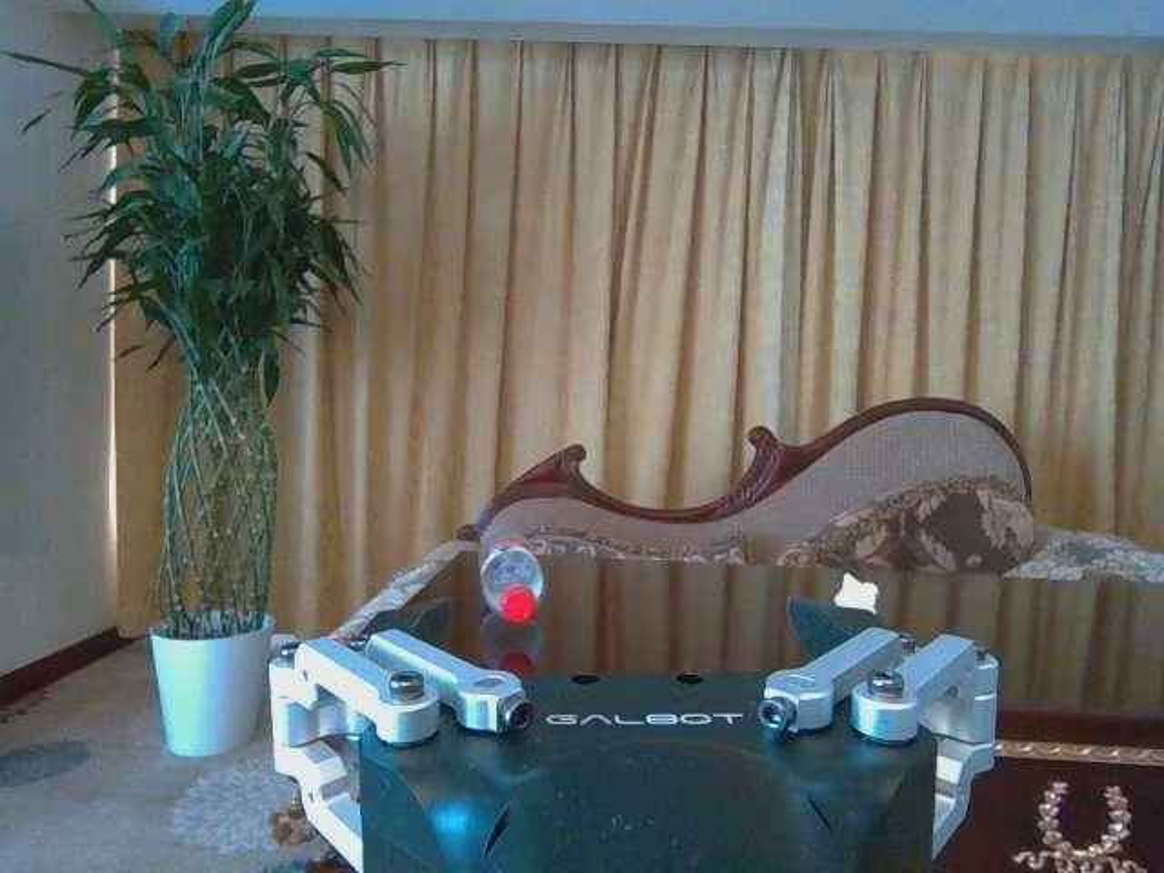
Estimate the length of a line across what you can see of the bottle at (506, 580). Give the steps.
Actual span ~ 6.2 cm
Edges: (481, 580), (542, 580)
Span in pixels = 542 - 481 = 61 px
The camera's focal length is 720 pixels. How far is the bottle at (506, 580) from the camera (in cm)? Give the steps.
Depth = focal length * actual span / span in pixels = 720 * 6.2 / 61 = 73.2 cm
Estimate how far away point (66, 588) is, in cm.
252.0
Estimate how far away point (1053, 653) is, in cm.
66.5
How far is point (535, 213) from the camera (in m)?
2.653
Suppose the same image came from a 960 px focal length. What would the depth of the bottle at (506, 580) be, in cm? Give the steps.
Depth = focal length * actual span / span in pixels = 960 * 6.2 / 61 = 97.6 cm
